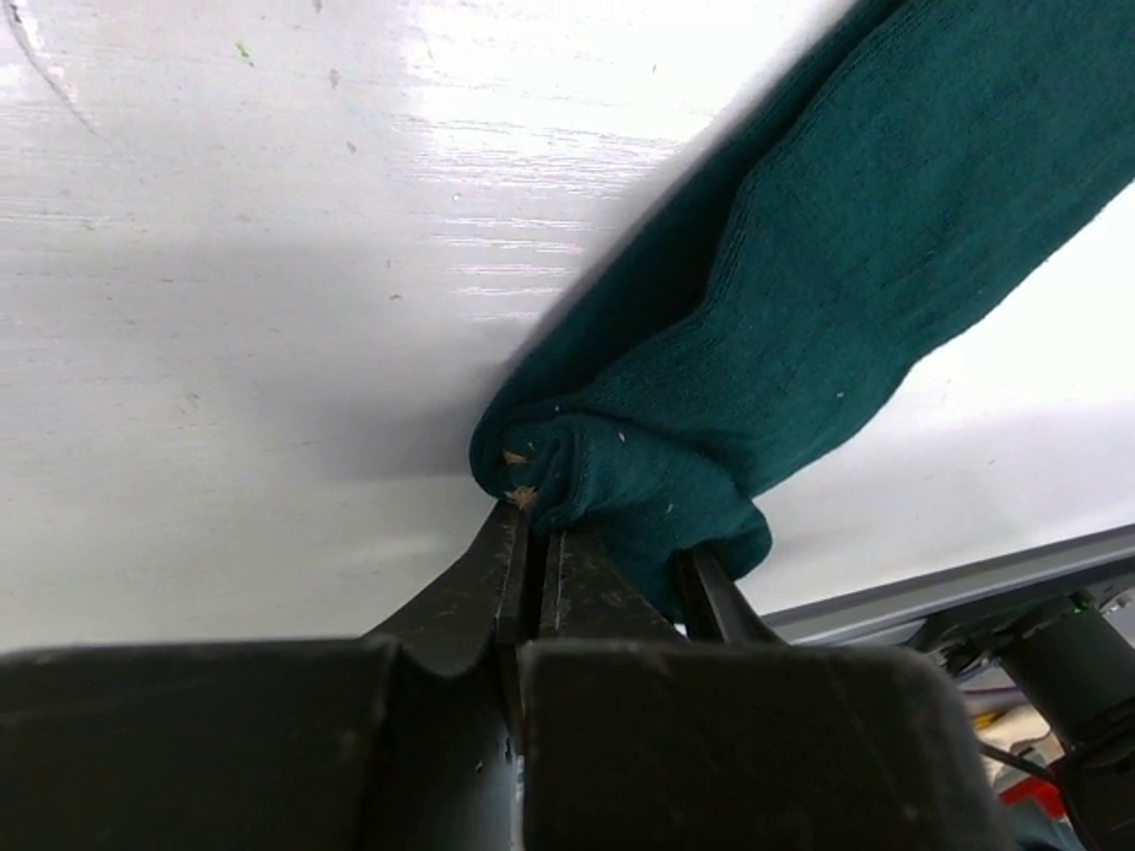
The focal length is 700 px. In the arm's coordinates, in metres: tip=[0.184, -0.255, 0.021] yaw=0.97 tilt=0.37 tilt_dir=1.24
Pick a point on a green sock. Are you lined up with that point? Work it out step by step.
Green sock: pixel (947, 137)
Going straight down, the gripper lands at: (525, 466)
Offset right in the picture ≈ 0.084 m
Offset up in the picture ≈ 0.065 m
Picture right, in the arm's axes = (cos(yaw), sin(yaw)) = (cos(0.97), sin(0.97)) = (0.565, 0.825)
Picture up, in the arm's axes = (-sin(yaw), cos(yaw)) = (-0.825, 0.565)
Move = offset right · picture right + offset up · picture up = 0.084 · (0.565, 0.825) + 0.065 · (-0.825, 0.565) = (-0.006, 0.106) m
Goal = tip + move = (0.184, -0.255) + (-0.006, 0.106) = (0.178, -0.149) m
Length of the move = √((-0.006)² + 0.106²) = 0.106 m
Lined up (within 0.02 m)? 0.106 ≥ 0.02, so no
